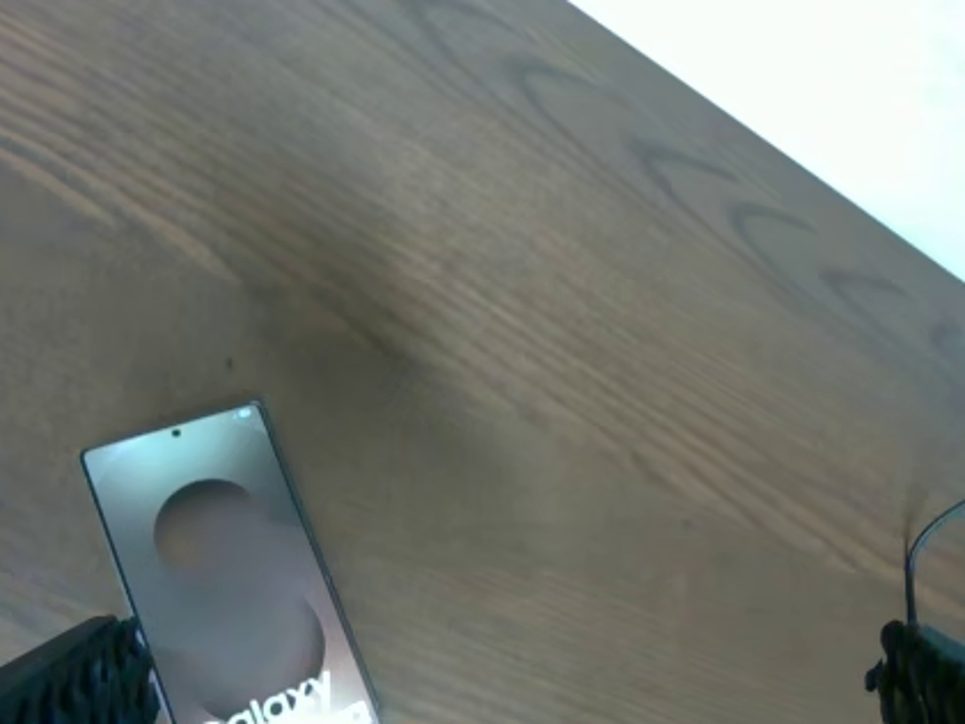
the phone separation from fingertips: 261mm.
